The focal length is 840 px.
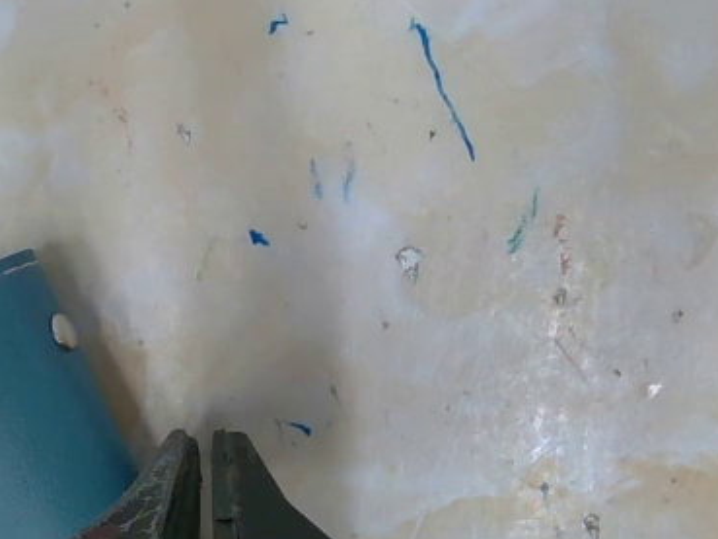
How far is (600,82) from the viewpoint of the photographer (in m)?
0.145

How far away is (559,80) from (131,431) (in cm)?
9.4

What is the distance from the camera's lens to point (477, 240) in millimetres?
147

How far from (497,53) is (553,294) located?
1.60 inches

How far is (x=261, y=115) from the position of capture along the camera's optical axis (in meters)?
0.144

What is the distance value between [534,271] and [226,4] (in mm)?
68

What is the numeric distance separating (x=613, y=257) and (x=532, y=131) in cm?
2.5

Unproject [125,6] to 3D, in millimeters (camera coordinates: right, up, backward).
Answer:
(-40, 44, -141)

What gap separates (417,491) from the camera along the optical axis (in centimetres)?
15.0

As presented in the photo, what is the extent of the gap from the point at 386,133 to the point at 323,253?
23 millimetres

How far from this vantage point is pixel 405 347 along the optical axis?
148mm

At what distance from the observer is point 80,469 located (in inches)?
5.29

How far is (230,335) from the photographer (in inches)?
5.79

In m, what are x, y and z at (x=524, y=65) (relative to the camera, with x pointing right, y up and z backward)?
(0.026, 0.033, -0.144)

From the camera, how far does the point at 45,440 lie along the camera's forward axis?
132 millimetres

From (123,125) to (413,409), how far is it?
71 millimetres

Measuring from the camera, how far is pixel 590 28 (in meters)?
0.144

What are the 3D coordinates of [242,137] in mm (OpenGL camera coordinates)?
(-20, 22, -144)
